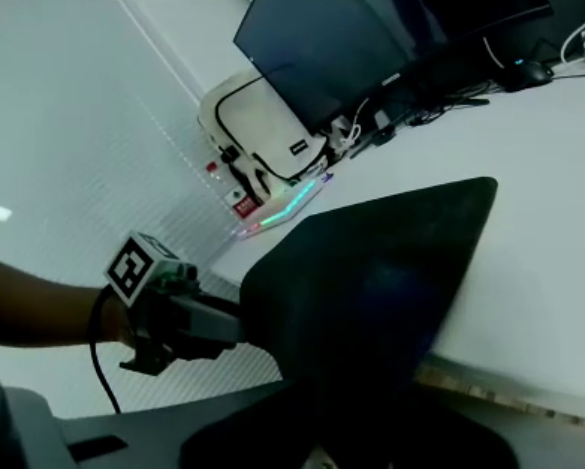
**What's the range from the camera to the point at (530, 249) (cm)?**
6.3

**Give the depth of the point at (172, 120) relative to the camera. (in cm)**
73.1

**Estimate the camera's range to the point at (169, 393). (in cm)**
59.2

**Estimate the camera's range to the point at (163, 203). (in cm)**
70.0

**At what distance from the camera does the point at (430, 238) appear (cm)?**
11.6

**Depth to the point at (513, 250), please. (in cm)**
6.9

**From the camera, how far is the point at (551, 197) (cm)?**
7.0

